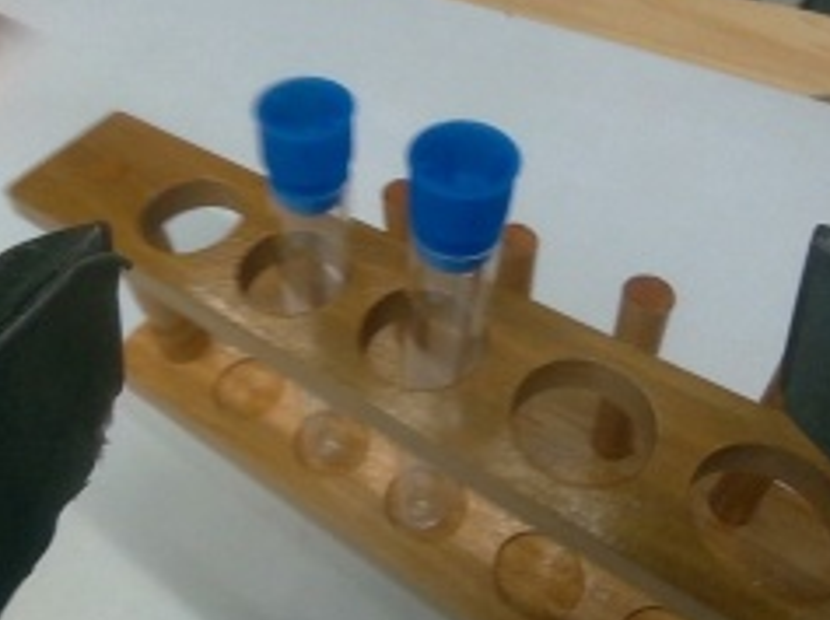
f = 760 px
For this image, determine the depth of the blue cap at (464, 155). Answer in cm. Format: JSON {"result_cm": 11.0}
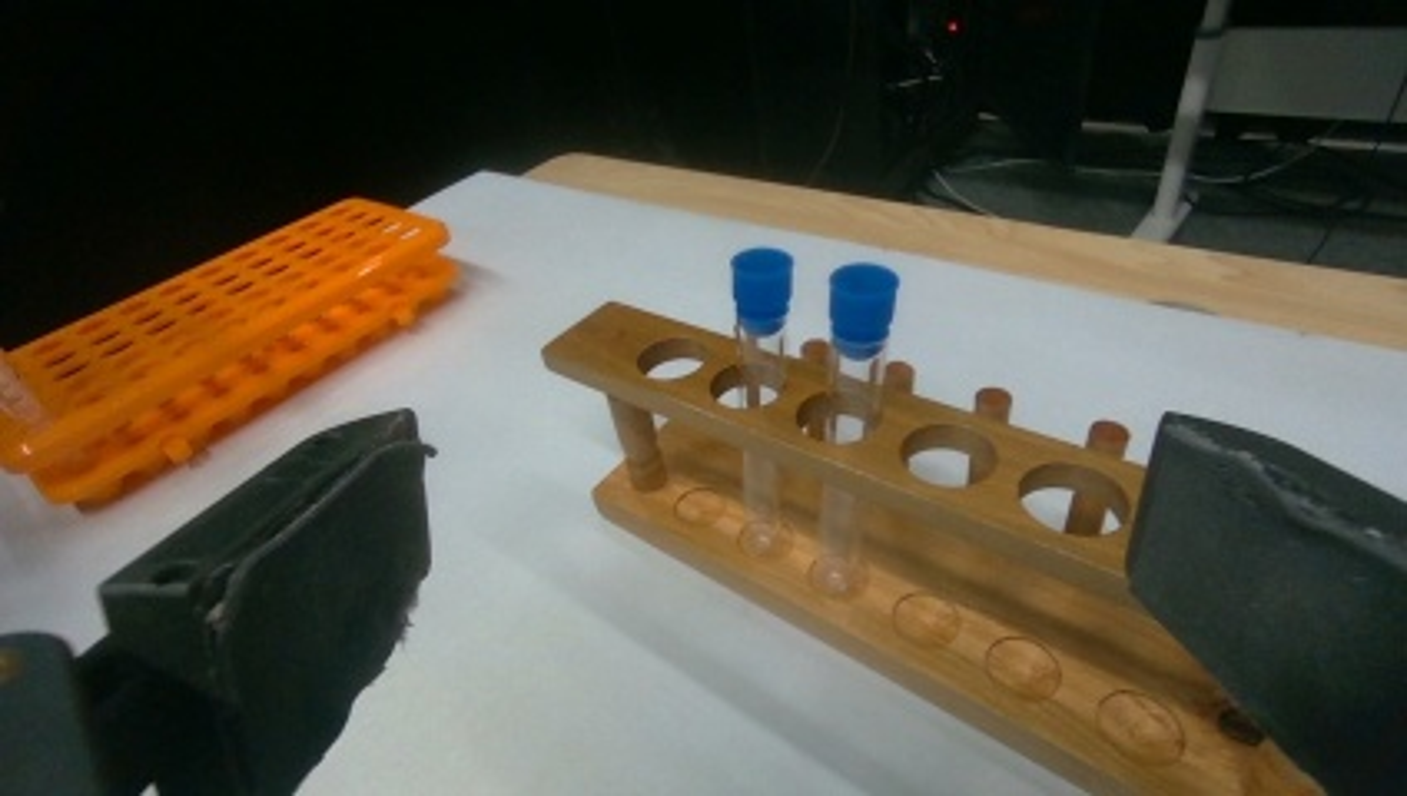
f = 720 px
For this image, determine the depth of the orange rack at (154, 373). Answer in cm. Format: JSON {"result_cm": 35.4}
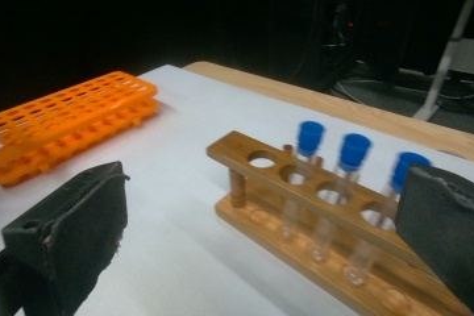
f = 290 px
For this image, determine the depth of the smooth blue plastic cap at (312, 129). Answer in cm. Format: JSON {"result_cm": 17.8}
